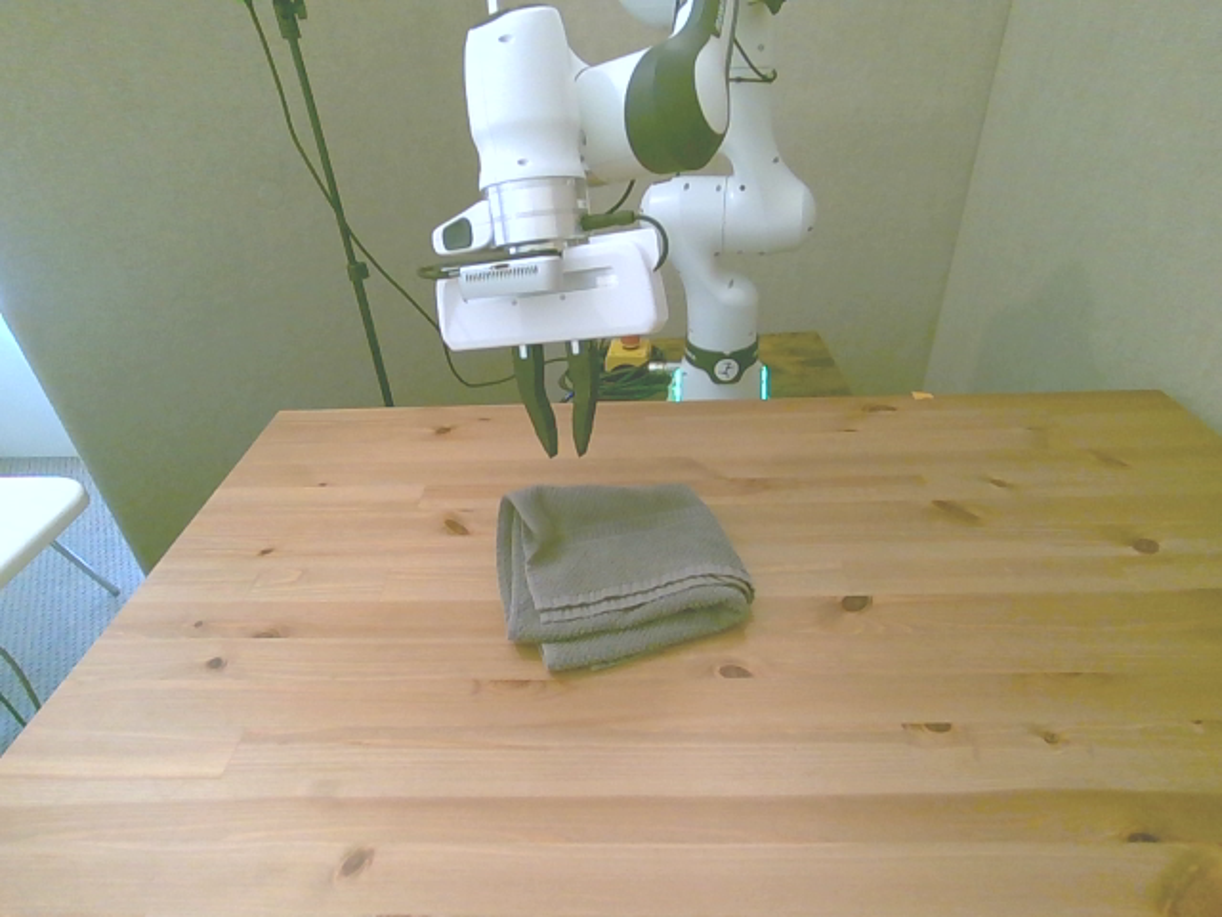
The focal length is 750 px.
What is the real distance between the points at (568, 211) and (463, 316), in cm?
13.1
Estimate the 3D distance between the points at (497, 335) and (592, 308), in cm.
9.1
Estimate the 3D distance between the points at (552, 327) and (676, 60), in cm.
22.2
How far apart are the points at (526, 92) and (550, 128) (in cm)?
3.0
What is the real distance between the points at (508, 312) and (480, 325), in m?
0.030
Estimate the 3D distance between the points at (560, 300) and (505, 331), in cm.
5.8
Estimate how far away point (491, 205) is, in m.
0.584
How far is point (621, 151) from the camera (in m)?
0.615
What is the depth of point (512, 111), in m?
0.557
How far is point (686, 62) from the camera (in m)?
0.572
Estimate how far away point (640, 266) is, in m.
0.579
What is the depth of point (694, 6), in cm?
61.8
